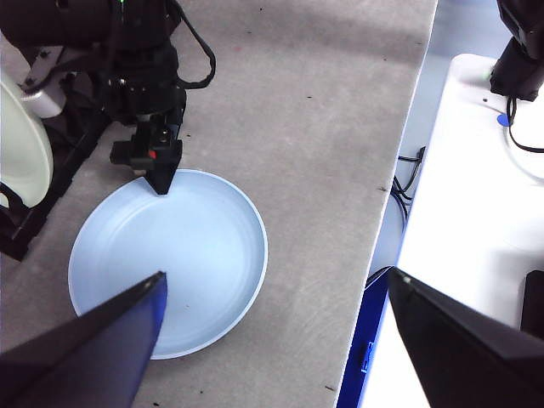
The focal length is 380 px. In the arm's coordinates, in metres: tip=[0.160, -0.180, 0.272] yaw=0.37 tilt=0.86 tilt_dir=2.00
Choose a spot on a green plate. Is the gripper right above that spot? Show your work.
Green plate: pixel (16, 154)
Going straight down, the gripper lands at: (300, 367)
Offset right in the image: about -0.282 m
Offset up in the image: about 0.196 m
Image right, in the arm's axes = (cos(yaw), sin(yaw)) = (cos(0.37), sin(0.37)) = (0.932, 0.362)
Image up, in the arm's axes = (-sin(yaw), cos(yaw)) = (-0.362, 0.932)
Move = offset right * image right + offset up * image up = -0.282 * (0.932, 0.362) + 0.196 * (-0.362, 0.932) = (-0.334, 0.081) m
Target = tip + move = (0.160, -0.180) + (-0.334, 0.081) = (-0.174, -0.099) m
Distance to move = sqrt((-0.334)^2 + 0.081^2) = 0.344 m
Lined up (within 0.02 m)? 0.344 >= 0.02, so no
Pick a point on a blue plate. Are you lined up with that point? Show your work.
Blue plate: pixel (169, 256)
Going straight down, the gripper lands at: (300, 367)
Offset right in the image: about -0.135 m
Offset up in the image: about 0.109 m
Image right, in the arm's axes = (cos(yaw), sin(yaw)) = (cos(0.37), sin(0.37)) = (0.932, 0.362)
Image up, in the arm's axes = (-sin(yaw), cos(yaw)) = (-0.362, 0.932)
Move = offset right * image right + offset up * image up = -0.135 * (0.932, 0.362) + 0.109 * (-0.362, 0.932) = (-0.165, 0.053) m
Target = tip + move = (0.160, -0.180) + (-0.165, 0.053) = (-0.005, -0.127) m
Distance to move = sqrt((-0.165)^2 + 0.053^2) = 0.173 m
Lined up (within 0.02 m)? 0.173 >= 0.02, so no
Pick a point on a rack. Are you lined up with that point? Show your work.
Rack: pixel (34, 213)
Going straight down, the gripper lands at: (300, 367)
Offset right in the image: about -0.284 m
Offset up in the image: about 0.155 m
Image right, in the arm's axes = (cos(yaw), sin(yaw)) = (cos(0.37), sin(0.37)) = (0.932, 0.362)
Image up, in the arm's axes = (-sin(yaw), cos(yaw)) = (-0.362, 0.932)
Move = offset right * image right + offset up * image up = -0.284 * (0.932, 0.362) + 0.155 * (-0.362, 0.932) = (-0.321, 0.042) m
Target = tip + move = (0.160, -0.180) + (-0.321, 0.042) = (-0.161, -0.138) m
Distance to move = sqrt((-0.321)^2 + 0.042^2) = 0.324 m
Lined up (within 0.02 m)? 0.324 >= 0.02, so no
